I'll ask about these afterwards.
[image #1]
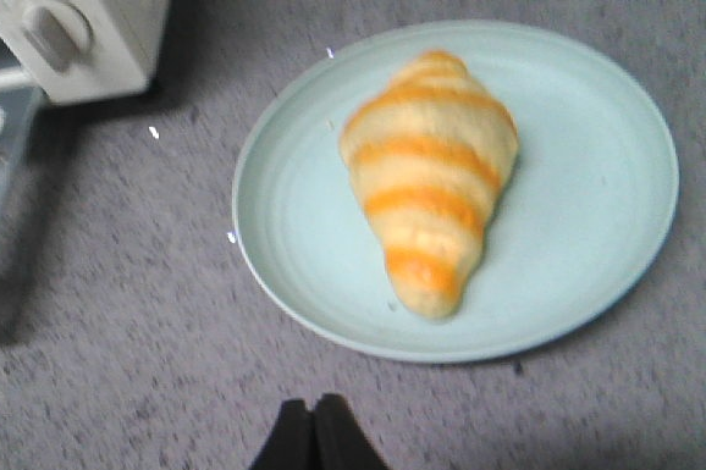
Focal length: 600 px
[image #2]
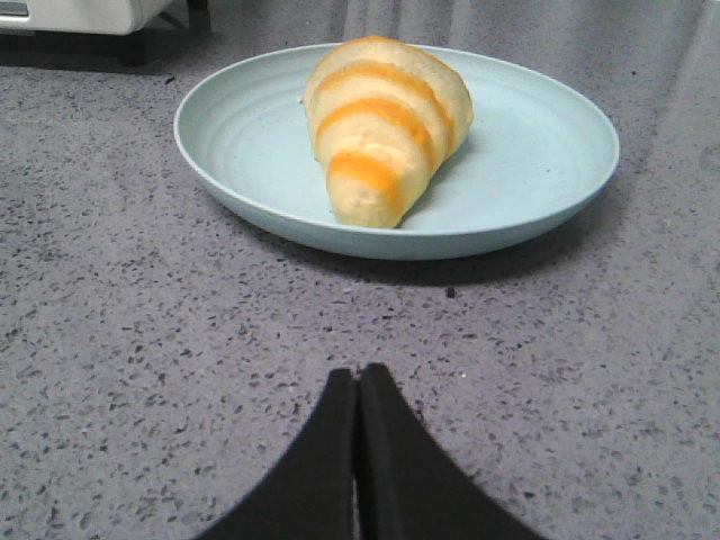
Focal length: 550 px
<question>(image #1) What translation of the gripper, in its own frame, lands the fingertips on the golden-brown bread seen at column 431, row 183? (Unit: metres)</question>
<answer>0.050 m right; 0.019 m up; 0.159 m forward</answer>
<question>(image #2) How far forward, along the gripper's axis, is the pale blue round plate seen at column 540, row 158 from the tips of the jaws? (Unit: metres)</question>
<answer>0.180 m</answer>
